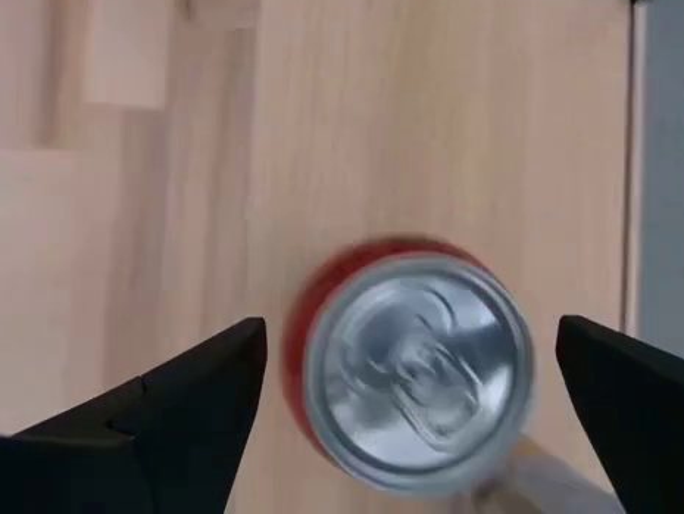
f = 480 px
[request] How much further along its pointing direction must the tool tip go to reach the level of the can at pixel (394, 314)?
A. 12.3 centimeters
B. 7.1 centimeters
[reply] B
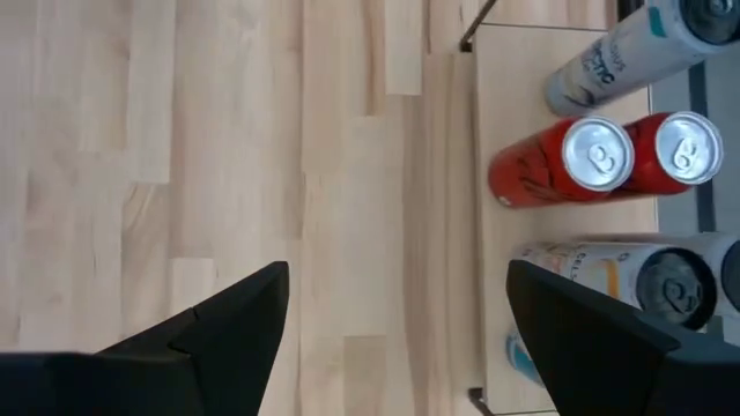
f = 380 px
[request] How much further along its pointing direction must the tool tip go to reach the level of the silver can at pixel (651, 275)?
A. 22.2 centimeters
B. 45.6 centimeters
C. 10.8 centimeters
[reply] C
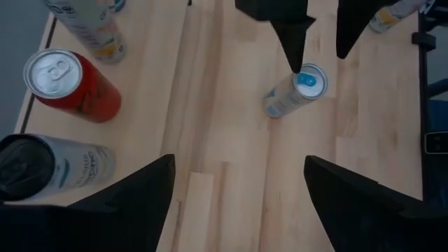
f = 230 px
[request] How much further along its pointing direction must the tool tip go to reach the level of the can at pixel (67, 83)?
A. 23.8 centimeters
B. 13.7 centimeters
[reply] B
